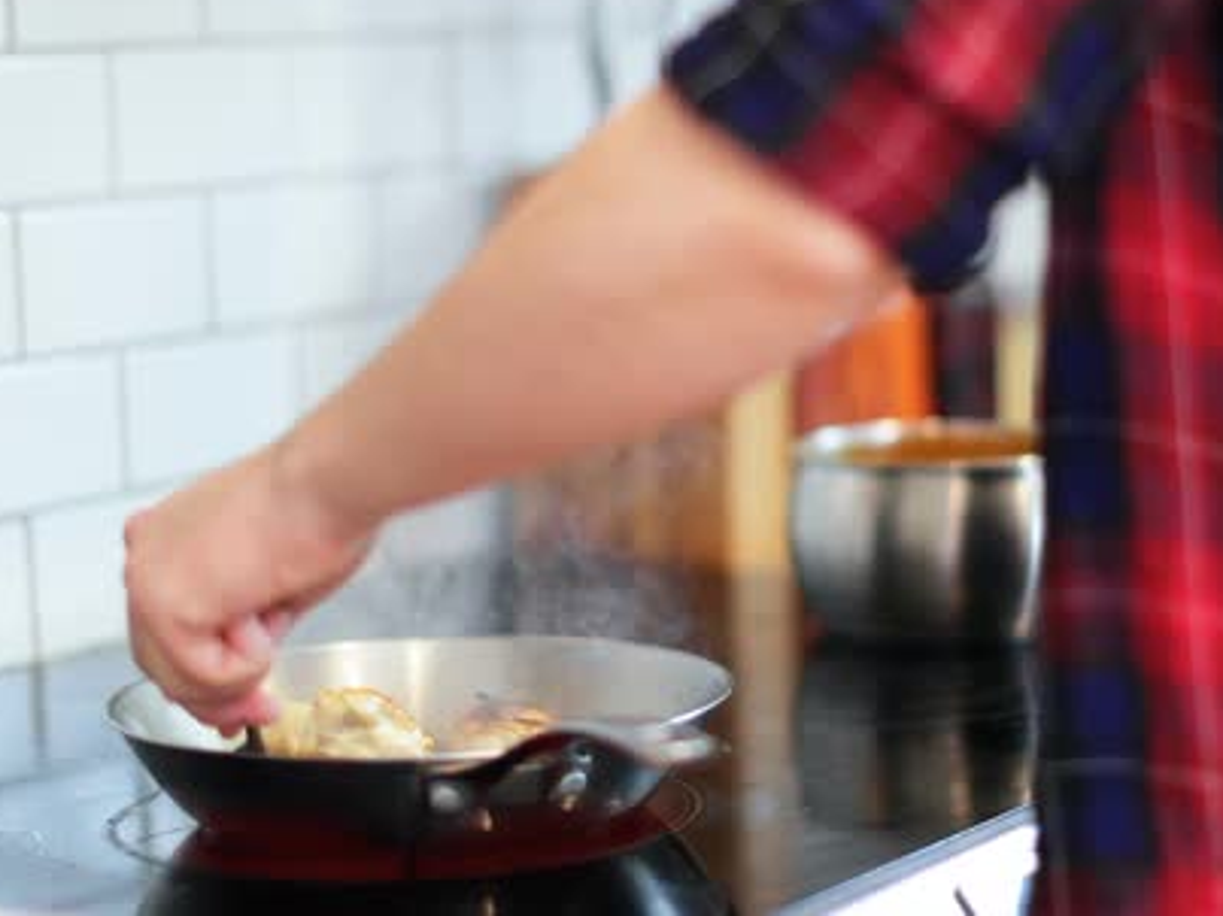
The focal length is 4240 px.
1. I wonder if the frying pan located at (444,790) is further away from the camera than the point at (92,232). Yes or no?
no
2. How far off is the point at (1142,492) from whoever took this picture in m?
1.69
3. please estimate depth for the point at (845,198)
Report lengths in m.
1.54
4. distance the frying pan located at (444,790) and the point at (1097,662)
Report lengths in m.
0.36
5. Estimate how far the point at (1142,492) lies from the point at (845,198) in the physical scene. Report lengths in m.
0.22
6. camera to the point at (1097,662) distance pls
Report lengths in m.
1.70
